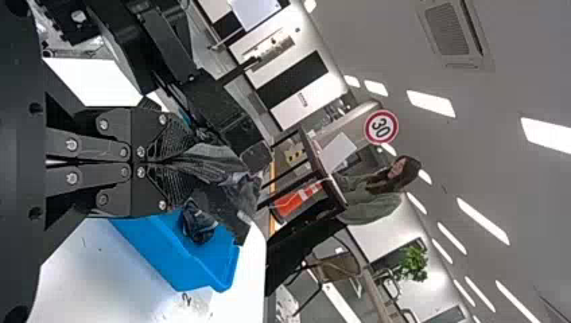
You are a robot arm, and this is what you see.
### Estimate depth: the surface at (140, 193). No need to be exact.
15 cm

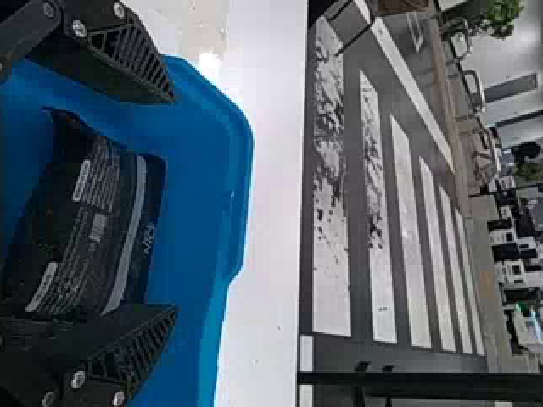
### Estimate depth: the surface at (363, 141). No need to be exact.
287 cm

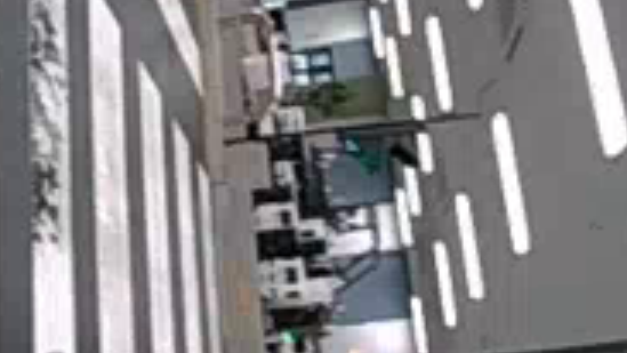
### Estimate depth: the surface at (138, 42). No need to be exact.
473 cm

